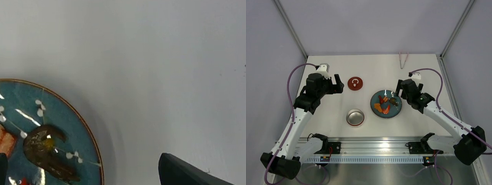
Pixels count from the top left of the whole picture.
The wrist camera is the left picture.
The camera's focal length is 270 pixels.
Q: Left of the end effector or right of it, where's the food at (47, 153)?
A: left
